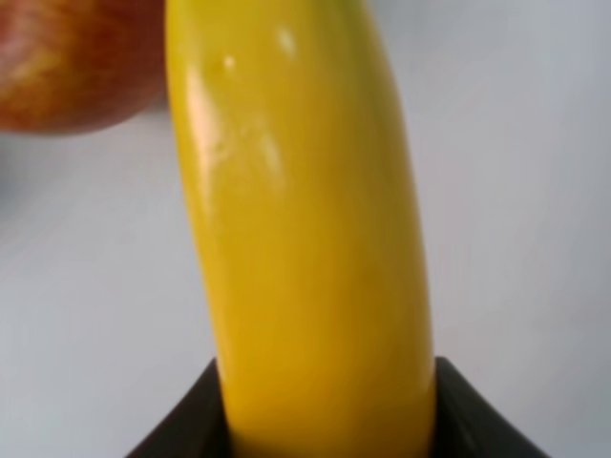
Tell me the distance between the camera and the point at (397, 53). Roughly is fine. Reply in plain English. 21 centimetres.
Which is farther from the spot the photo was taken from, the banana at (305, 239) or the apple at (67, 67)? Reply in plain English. I'd go with the apple.
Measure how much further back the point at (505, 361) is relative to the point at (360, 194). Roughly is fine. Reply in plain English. by 15 centimetres
